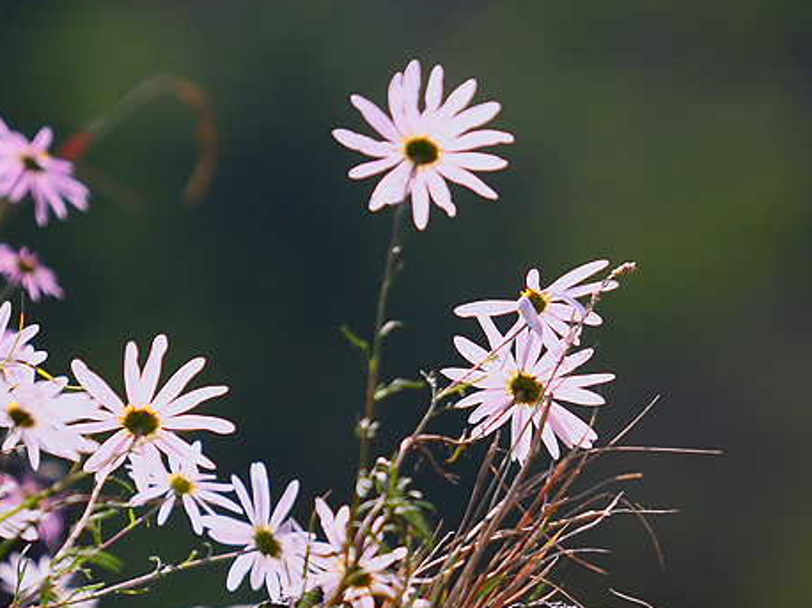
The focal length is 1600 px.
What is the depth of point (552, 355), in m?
0.490
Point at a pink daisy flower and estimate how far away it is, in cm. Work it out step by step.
Position in the image: (424, 144)
Endpoints: (351, 169), (506, 132)
Span in pixels = sqrt((506 - 351)^2 + (169 - 132)^2) = 159 px
True span ≈ 4.7 cm
Distance from the camera = focal length * true span / span in pixels = 1600 * 4.7 / 159 = 47.3 cm
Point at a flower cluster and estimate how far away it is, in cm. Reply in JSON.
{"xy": [85, 429], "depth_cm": 48.2}
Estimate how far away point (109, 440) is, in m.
0.497
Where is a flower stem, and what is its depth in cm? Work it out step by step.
Position in the image: (378, 339)
Endpoints: (357, 484), (403, 201)
Span in pixels = sqrt((403 - 357)^2 + (484 - 201)^2) = 287 px
True span ≈ 7.9 cm
Distance from the camera = focal length * true span / span in pixels = 1600 * 7.9 / 287 = 44.0 cm
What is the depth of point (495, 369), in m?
0.500
